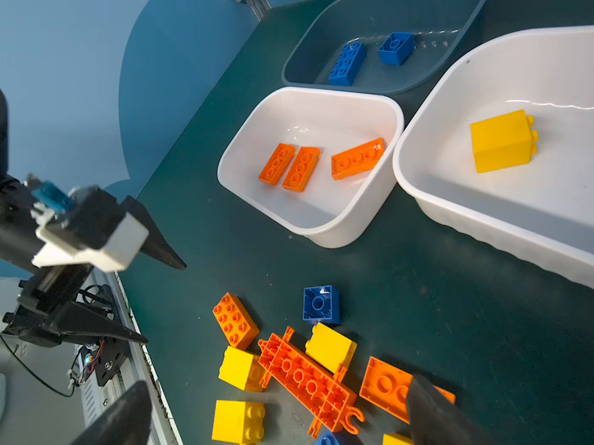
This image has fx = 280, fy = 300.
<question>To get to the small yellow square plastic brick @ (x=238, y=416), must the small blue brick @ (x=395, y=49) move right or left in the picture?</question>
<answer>left</answer>
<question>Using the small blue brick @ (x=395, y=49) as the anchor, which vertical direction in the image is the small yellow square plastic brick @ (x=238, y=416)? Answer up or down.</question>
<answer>down</answer>
